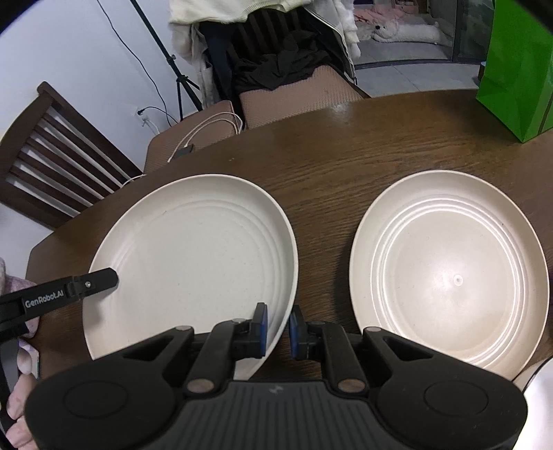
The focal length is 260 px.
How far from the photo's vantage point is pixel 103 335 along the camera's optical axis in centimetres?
16.2

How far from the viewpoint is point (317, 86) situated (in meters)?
0.712

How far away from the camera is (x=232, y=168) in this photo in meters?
0.293

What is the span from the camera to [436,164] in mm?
229

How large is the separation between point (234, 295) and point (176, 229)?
0.256ft

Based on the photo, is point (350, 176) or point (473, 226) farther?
point (350, 176)

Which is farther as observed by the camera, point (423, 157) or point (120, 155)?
point (120, 155)

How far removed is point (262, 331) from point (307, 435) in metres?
0.063

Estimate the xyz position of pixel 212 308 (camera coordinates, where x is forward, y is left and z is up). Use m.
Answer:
(0.170, 0.045, -0.040)

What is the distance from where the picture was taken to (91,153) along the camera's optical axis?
0.633 metres

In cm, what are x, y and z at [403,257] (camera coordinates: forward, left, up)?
(19.7, -10.4, -0.6)

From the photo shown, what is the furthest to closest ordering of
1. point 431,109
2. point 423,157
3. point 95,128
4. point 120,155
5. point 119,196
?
point 120,155, point 95,128, point 119,196, point 431,109, point 423,157

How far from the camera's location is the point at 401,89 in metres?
1.280

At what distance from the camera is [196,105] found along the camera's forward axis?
4.031ft

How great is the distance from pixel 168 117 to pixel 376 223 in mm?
1380

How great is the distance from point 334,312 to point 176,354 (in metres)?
0.156

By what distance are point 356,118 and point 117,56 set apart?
4.374 feet

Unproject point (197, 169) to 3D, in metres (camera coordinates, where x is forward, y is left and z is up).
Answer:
(0.309, 0.103, 0.104)

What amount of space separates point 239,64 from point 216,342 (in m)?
0.983

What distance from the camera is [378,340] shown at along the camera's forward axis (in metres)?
0.079

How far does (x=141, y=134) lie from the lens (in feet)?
3.387

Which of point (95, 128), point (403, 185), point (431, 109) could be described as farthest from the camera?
point (95, 128)

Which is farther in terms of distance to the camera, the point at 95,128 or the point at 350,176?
the point at 95,128
